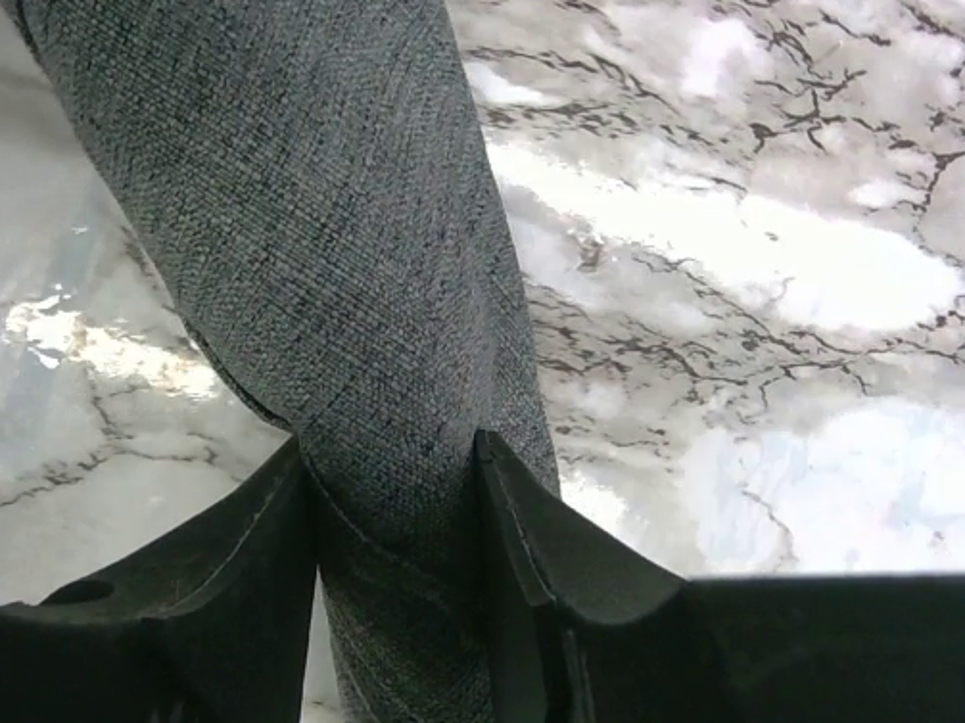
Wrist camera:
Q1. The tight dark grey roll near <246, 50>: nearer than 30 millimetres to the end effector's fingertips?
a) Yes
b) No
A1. b) No

